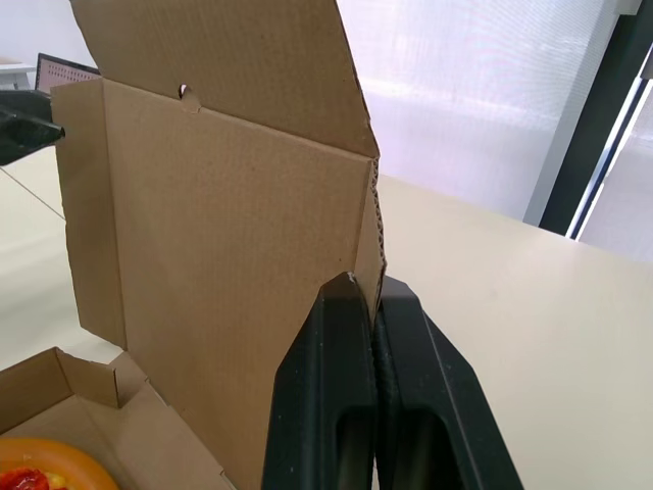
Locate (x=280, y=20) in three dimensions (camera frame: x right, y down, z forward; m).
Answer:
(-0.011, -0.055, 0.097)

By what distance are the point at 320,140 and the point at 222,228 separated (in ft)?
0.198

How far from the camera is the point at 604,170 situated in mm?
658

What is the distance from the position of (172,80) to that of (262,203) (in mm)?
65

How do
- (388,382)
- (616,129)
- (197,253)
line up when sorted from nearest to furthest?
(388,382)
(197,253)
(616,129)

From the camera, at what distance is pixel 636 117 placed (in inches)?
24.11

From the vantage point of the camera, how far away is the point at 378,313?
0.239ft

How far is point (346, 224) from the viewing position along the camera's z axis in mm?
111

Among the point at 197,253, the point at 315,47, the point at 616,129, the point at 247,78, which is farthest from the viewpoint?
the point at 616,129

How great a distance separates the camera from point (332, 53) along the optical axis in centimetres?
9.2

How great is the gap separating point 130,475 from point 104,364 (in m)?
0.063

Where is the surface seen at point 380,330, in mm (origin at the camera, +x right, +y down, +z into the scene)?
(10, 15, 70)

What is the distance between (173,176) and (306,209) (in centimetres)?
8.2

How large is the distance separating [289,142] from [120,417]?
0.713 feet

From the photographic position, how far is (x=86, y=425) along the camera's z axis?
0.241 metres

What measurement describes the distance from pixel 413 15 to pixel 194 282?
72.7 centimetres

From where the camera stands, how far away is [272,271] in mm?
137

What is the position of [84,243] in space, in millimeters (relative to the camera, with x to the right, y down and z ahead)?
(-148, -2, 246)

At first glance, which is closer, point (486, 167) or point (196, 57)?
point (196, 57)

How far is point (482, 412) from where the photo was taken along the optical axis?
5.9 cm

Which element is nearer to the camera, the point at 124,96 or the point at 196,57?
the point at 196,57

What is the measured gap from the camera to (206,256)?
166mm

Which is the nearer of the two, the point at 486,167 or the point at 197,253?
the point at 197,253
